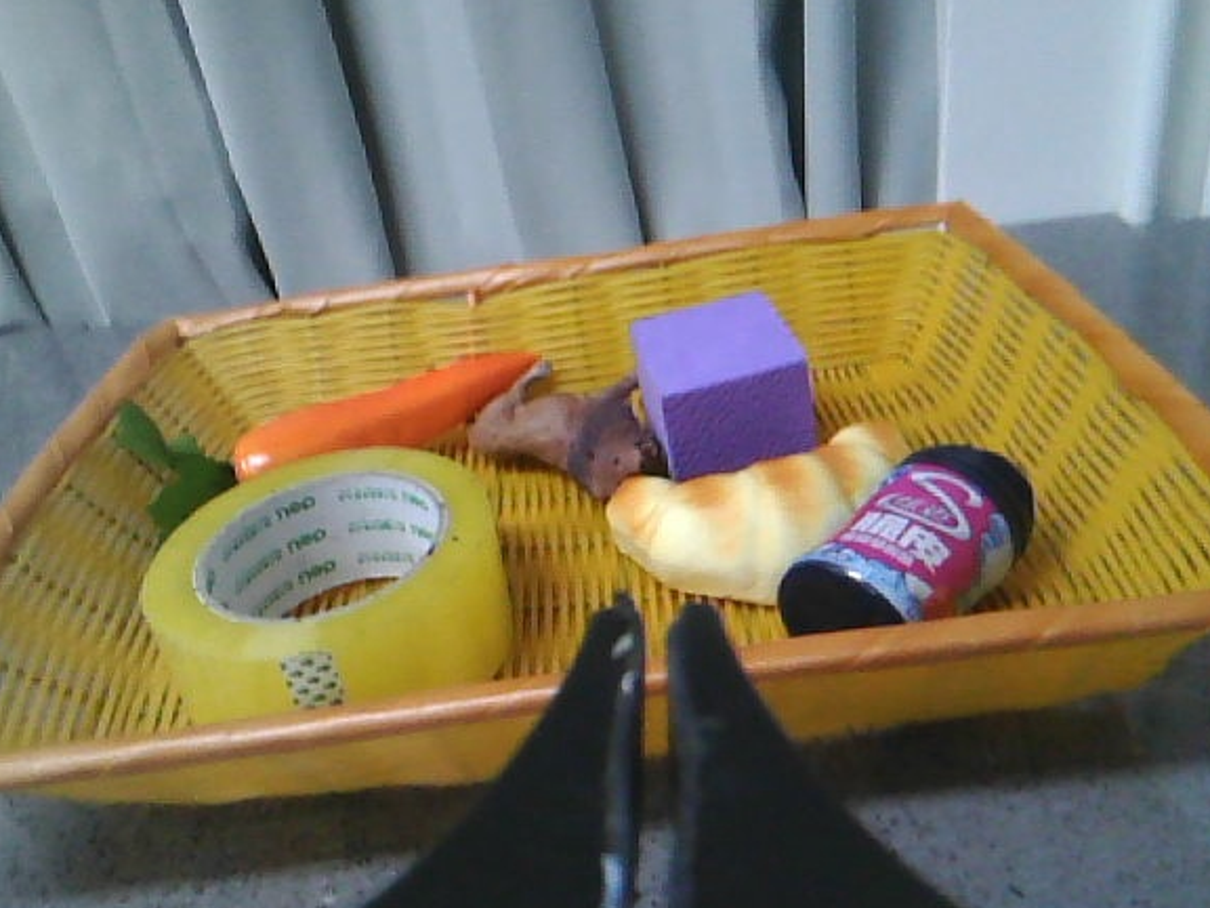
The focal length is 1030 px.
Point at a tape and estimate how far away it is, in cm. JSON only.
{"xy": [332, 520], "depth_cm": 38.0}
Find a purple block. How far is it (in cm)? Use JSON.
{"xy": [725, 379], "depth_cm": 38.3}
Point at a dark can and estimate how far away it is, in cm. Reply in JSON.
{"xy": [940, 534], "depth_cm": 30.5}
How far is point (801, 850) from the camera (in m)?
0.068
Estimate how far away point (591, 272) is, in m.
0.487
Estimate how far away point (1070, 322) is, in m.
0.369
